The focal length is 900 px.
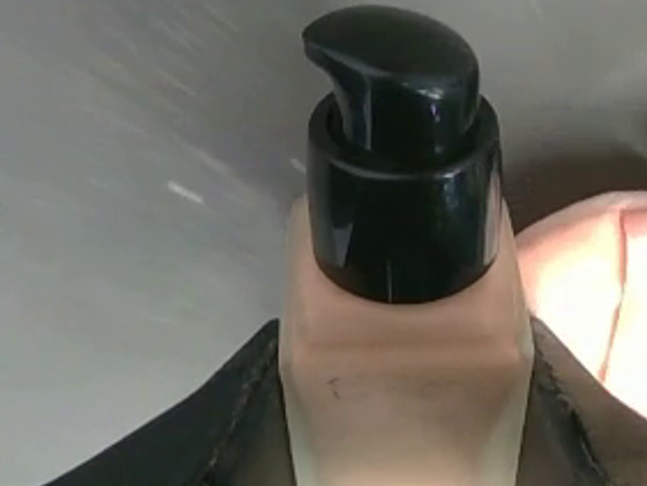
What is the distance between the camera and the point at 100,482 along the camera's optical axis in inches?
3.34

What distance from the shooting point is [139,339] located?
18.0 centimetres

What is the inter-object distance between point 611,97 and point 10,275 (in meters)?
0.112

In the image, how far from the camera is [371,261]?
11.0 centimetres

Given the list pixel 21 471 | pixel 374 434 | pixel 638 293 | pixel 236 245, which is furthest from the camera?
pixel 21 471

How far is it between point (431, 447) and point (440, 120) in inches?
1.88

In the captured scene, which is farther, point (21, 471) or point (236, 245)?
point (21, 471)

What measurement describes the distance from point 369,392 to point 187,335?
72mm

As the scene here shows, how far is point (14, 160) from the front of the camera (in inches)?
6.14

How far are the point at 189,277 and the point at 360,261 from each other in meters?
0.066

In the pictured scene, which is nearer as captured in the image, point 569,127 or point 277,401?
point 277,401

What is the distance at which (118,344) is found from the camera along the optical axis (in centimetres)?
18.1

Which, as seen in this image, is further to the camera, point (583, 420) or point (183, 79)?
point (183, 79)

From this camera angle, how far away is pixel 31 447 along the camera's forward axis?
199 mm

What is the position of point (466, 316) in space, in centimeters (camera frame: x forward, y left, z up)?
(11.3, -1.8, -0.9)

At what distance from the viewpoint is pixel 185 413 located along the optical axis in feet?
0.343

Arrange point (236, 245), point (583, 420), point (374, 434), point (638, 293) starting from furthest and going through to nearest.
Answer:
point (236, 245) → point (638, 293) → point (374, 434) → point (583, 420)

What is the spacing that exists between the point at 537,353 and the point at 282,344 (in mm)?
35

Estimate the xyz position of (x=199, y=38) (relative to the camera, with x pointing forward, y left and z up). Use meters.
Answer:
(0.142, 0.019, 0.032)

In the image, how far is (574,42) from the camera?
14.0 cm

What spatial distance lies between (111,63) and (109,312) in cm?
5.2

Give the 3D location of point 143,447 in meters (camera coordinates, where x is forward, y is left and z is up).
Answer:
(0.094, 0.018, -0.021)

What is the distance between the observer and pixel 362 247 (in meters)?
0.110
